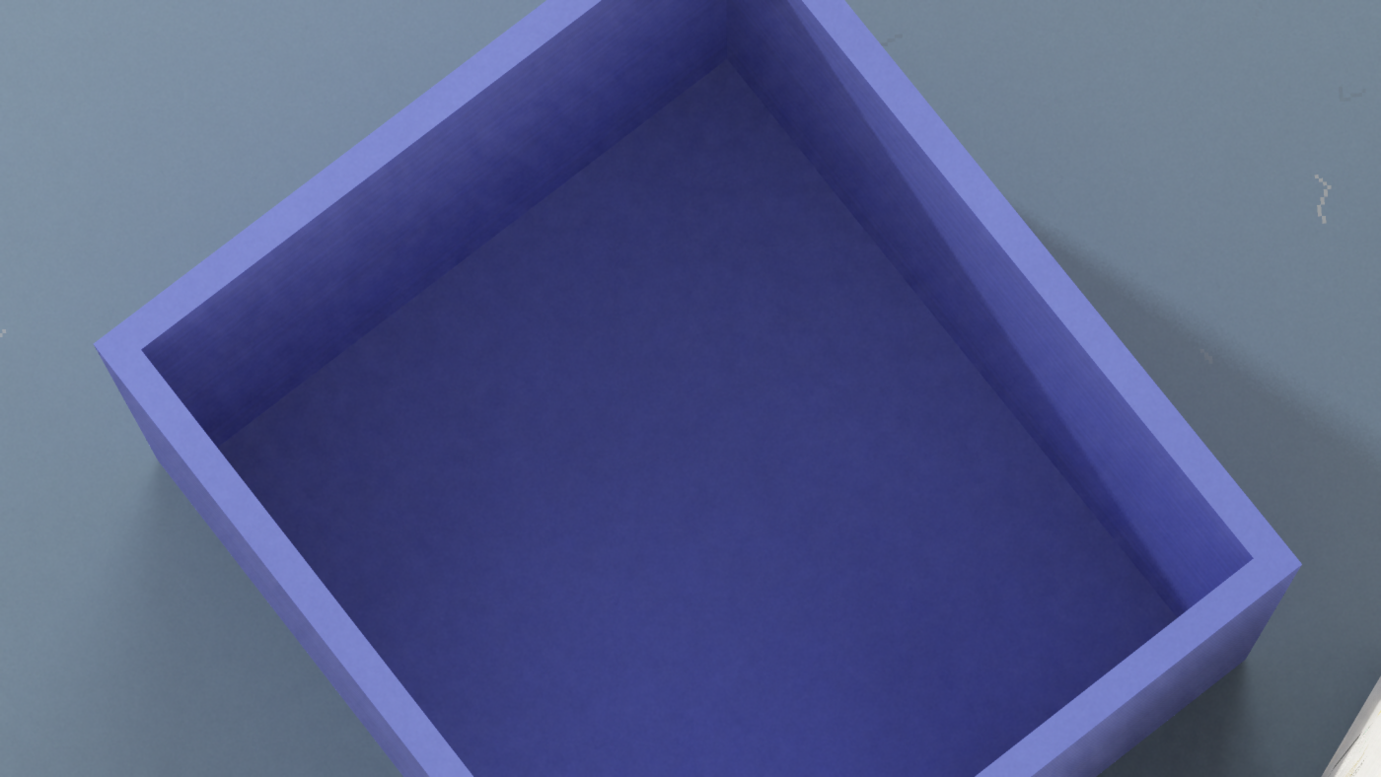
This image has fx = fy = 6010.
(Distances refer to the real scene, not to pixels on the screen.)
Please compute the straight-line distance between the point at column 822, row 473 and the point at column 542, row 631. 4.4 centimeters
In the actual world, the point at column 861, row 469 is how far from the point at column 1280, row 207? 6.9 centimeters
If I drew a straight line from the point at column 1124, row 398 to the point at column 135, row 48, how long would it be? 16.9 centimeters
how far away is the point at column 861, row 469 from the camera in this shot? 82.4 centimeters
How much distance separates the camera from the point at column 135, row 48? 83.9 centimeters
